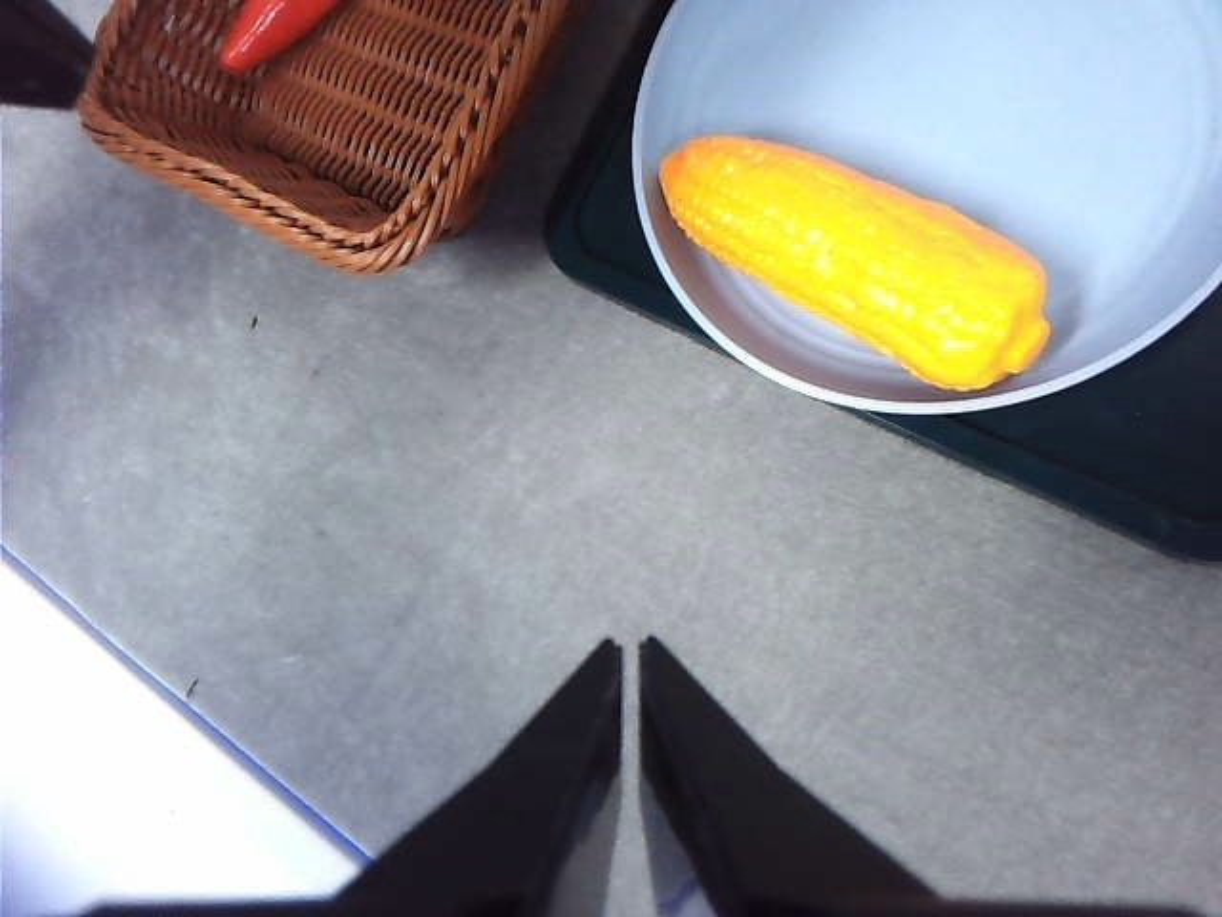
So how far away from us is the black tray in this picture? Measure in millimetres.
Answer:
263 millimetres
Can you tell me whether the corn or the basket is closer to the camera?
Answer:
the corn
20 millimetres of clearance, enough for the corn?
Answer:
no
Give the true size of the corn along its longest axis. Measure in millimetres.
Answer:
134 millimetres
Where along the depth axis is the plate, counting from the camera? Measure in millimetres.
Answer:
285 millimetres
